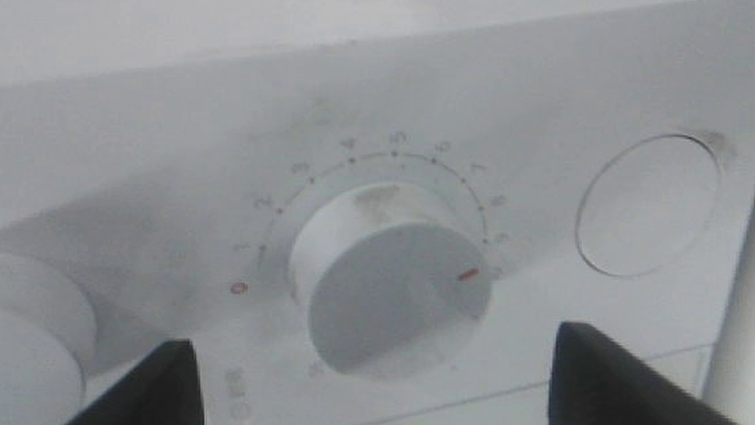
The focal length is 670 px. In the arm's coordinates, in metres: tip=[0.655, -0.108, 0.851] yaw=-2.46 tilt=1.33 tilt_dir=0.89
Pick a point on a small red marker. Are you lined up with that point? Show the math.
Small red marker: pixel (468, 275)
Where the gripper would land if lowered straight down: (592, 338)
Error right in the image ≈ -0.009 m
Error up in the image ≈ 0.013 m
Image right, in the arm's axes = (cos(yaw), sin(yaw)) = (cos(-2.46), sin(-2.46)) = (-0.777, -0.630)
Image up, in the arm's axes = (-sin(yaw), cos(yaw)) = (0.630, -0.777)
Move = error right × image right + error up × image up = -0.009 × (-0.777, -0.630) + 0.013 × (0.630, -0.777) = (0.015, -0.004) m
Goal = tip + move = (0.655, -0.108) + (0.015, -0.004) = (0.670, -0.112) m
Length of the move = √(0.015² + (-0.004)²) = 0.016 m
Lined up (within 0.02 m)? 0.016 < 0.02, so yes
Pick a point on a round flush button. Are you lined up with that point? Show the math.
Round flush button: pixel (648, 207)
Where the gripper would land if lowered straight down: (592, 338)
Error right in the image ≈ -0.023 m, after correcting for the viewing angle (in raw pixels, the point is right of the landing spot)
Error up in the image ≈ 0.012 m
Image right, in the arm's axes = (cos(yaw), sin(yaw)) = (cos(-2.46), sin(-2.46)) = (-0.777, -0.630)
Image up, in the arm's axes = (-sin(yaw), cos(yaw)) = (0.630, -0.777)
Move = error right × image right + error up × image up = -0.023 × (-0.777, -0.630) + 0.012 × (0.630, -0.777) = (0.025, 0.005) m
Goal = tip + move = (0.655, -0.108) + (0.025, 0.005) = (0.680, -0.103) m
Length of the move = √(0.025² + 0.005²) = 0.025 m
Lined up (within 0.02 m)? 0.025 ≥ 0.02, so no
